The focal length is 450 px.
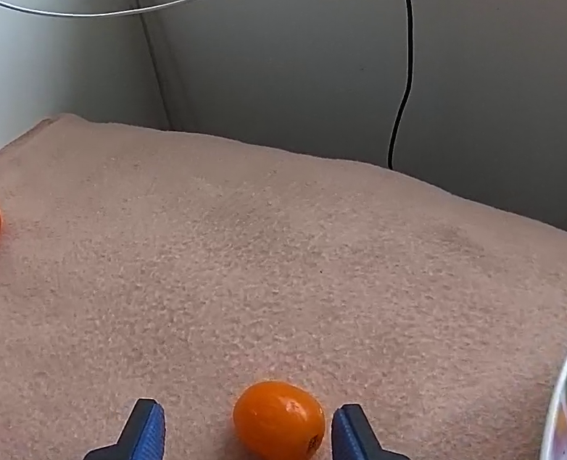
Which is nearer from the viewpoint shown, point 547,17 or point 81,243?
point 81,243

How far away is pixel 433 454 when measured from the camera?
0.119 metres

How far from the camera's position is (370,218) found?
202 millimetres

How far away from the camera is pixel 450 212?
0.669 ft

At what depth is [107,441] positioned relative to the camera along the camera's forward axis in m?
0.131

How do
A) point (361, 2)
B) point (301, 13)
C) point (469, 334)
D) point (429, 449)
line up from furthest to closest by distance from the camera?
1. point (301, 13)
2. point (361, 2)
3. point (469, 334)
4. point (429, 449)

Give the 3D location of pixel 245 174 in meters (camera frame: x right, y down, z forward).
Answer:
(-0.020, -0.030, 0.240)

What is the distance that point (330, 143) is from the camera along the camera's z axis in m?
0.400

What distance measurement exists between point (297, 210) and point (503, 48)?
20.5 centimetres

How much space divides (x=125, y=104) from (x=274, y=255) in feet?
1.055

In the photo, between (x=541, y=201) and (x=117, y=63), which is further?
(x=117, y=63)

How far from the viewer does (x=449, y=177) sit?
357mm

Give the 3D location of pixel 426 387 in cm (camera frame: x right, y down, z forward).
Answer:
(4.9, 5.1, 13.7)

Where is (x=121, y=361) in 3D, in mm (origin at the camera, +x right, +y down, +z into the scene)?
(-61, 49, 156)

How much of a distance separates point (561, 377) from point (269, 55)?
1.144 ft

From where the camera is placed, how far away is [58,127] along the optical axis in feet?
1.060

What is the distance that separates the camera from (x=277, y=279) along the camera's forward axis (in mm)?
179

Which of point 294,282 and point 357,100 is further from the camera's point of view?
point 357,100

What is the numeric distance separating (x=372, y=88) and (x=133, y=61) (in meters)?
0.245

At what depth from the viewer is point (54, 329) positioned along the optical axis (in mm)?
170

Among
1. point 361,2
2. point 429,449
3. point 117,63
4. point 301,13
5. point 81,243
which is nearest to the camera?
point 429,449

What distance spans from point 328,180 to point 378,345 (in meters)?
0.102

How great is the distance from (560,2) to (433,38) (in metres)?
0.103
